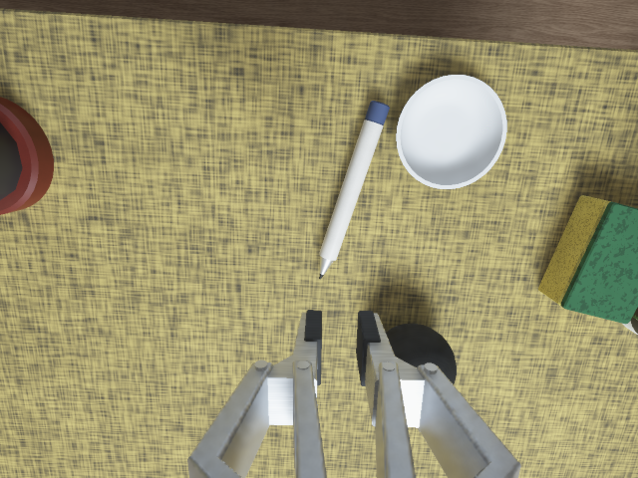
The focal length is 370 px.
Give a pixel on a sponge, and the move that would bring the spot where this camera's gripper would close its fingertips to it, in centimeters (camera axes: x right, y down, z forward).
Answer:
[596,261], offset (19.8, -2.8, 10.0)

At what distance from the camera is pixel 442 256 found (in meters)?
0.317

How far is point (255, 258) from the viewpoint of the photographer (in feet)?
1.036

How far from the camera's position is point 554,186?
30.2 cm

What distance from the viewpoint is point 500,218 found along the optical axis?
308 millimetres

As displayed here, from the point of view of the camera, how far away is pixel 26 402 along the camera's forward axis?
13.88 inches

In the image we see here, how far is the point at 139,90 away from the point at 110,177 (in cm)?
7.2

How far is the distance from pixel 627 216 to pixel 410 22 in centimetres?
82.7

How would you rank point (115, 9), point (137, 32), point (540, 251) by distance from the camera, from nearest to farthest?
point (137, 32), point (540, 251), point (115, 9)

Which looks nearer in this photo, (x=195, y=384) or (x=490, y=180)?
(x=490, y=180)

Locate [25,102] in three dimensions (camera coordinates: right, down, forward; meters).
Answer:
(-0.221, -0.103, 0.281)

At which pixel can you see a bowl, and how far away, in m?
(452,131), 0.286 m

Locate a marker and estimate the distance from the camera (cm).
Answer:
(352,183), 28.5 cm

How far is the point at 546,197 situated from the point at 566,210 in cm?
2.1

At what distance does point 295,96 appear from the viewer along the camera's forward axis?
0.923ft

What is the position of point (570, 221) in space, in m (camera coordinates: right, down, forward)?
(0.206, -0.014, 0.305)

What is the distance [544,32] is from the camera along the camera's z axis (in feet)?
3.034

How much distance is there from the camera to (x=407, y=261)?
318mm

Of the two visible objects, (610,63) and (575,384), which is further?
(575,384)

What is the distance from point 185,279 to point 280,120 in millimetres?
155
